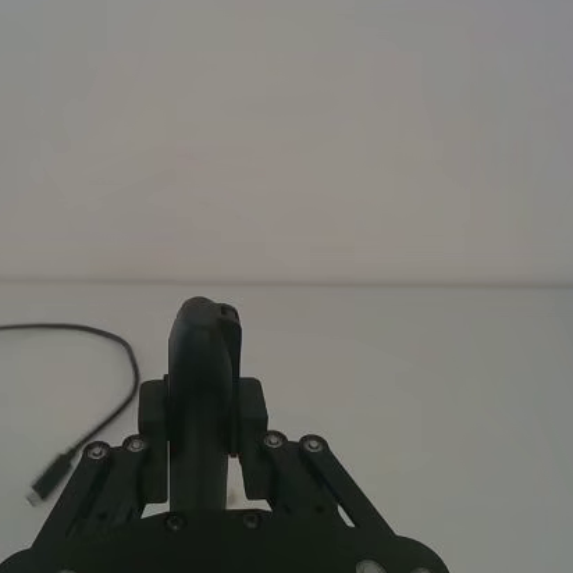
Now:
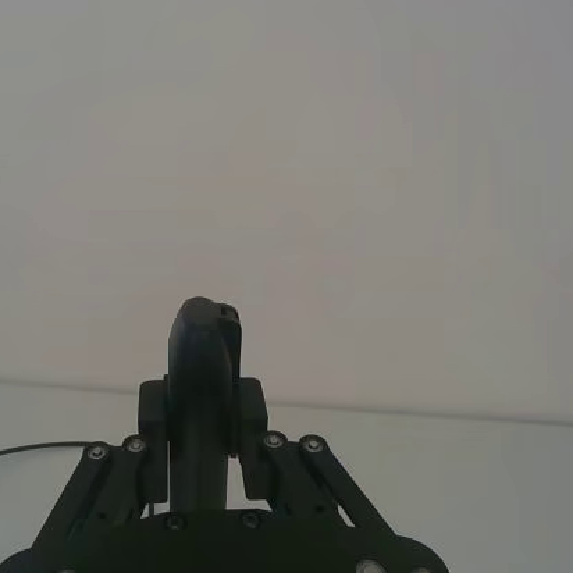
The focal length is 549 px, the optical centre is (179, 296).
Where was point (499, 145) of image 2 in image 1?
[480, 3]
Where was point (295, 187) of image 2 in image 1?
[273, 51]
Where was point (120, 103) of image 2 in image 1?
out of view
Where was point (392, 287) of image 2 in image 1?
[366, 158]
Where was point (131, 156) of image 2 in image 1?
[99, 17]
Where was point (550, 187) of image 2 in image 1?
[524, 48]
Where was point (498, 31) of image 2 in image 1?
out of view
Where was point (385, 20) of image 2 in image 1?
out of view
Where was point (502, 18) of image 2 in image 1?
out of view
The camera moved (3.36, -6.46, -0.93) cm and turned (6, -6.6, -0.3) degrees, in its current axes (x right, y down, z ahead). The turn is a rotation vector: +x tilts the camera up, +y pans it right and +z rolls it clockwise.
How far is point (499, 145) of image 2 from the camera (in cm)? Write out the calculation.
Same point in image 1: (480, 3)
Lens distortion: small
With the camera's turn undone = (480, 3) rotated by (-6, 6.6, 0.3) degrees = (551, 57)
Parallax in y = 57 - 145 = -88 px
Pixels from centre = 57 - 296 = -239 px
Depth = (focal length × move down - pixels from centre × move ahead) / parallax = (549 × (-6.46) - (-239) × (-0.93)) / (-88) = (-3546.54 - 222.27) / (-88) = -3768.81 / (-88) = 42.8 cm
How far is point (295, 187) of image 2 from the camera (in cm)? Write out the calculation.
Same point in image 1: (273, 51)
Lens distortion: small
With the camera's turn undone = (273, 51) rotated by (-6, 6.6, 0.3) degrees = (336, 112)
Parallax in y = 112 - 187 = -75 px
Pixels from centre = 112 - 296 = -184 px
Depth = (focal length × move down - pixels from centre × move ahead) / parallax = (549 × (-6.46) - (-184) × (-0.93)) / (-75) = (-3546.54 - 171.12) / (-75) = -3717.66 / (-75) = 49.6 cm
